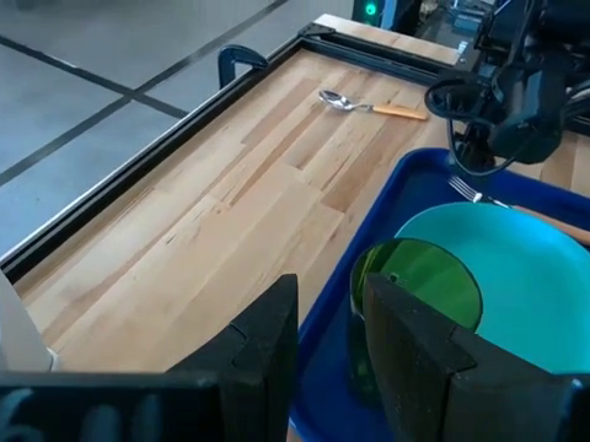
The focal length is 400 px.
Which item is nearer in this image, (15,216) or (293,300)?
(293,300)

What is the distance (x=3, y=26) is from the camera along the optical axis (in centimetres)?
281.0

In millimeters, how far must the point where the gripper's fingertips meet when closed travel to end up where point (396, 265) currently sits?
227

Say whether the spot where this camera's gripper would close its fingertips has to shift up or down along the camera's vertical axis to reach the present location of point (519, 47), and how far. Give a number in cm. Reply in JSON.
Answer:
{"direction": "up", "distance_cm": 18.8}

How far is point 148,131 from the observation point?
208.4cm

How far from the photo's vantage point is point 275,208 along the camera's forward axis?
21.26 inches

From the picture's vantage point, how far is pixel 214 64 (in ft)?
8.476

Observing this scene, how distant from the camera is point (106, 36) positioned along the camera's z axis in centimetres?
278.2

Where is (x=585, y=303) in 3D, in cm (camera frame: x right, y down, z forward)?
(32.3, 9.2, 43.4)

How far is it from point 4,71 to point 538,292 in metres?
3.023

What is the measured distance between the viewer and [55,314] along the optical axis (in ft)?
1.397

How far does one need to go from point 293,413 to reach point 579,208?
0.481 m

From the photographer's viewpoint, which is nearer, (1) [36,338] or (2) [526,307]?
(1) [36,338]

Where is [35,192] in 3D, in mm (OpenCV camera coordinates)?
(-1158, -128, 1772)

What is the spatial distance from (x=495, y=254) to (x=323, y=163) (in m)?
0.268

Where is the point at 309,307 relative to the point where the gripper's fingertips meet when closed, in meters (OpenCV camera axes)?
(0.005, 0.076, 0.333)

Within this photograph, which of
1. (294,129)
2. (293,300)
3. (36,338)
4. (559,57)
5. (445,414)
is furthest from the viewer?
(294,129)

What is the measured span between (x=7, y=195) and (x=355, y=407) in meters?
1.939

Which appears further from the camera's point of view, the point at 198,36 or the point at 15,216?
the point at 198,36

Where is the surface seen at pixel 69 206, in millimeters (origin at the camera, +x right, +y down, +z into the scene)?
(-289, -18, 510)

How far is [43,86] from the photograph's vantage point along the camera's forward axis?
234.1 centimetres

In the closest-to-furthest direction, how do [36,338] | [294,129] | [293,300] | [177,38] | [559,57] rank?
[293,300] → [36,338] → [559,57] → [294,129] → [177,38]

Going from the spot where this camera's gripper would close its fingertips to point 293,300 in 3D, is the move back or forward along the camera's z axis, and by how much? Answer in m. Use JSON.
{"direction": "back", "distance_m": 0.021}

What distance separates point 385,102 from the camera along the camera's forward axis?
71.9 centimetres

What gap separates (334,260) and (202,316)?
0.552ft

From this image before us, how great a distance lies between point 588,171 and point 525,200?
143 millimetres

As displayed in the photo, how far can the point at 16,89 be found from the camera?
2311 mm
